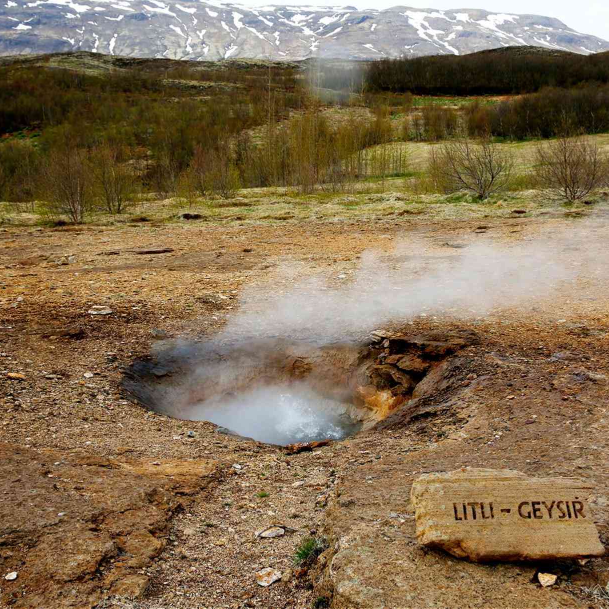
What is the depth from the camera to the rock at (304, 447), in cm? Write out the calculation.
Edges: (283, 450), (332, 440)
True span parallel to the image plane ≈ 36.5 cm
Span in pixels = √((332 - 283)² + (450 - 440)²) = 50 px
Focal length ≈ 590 px
Depth = focal length · true span / span in pixels = 590 · 36.5 / 50 = 430.7 cm
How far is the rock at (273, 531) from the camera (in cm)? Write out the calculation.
Edges: (255, 534), (295, 529)
True span parallel to the image plane ≈ 21.0 cm
Span in pixels = √((295 - 255)² + (534 - 529)²) = 40 px
Depth = focal length · true span / span in pixels = 590 · 21.0 / 40 = 309.8 cm
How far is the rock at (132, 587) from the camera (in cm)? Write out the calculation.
Edges: (111, 586), (147, 586)
True span parallel to the image plane ≈ 15.9 cm
Span in pixels = 147 - 111 = 36 px
Depth = focal length · true span / span in pixels = 590 · 15.9 / 36 = 260.6 cm
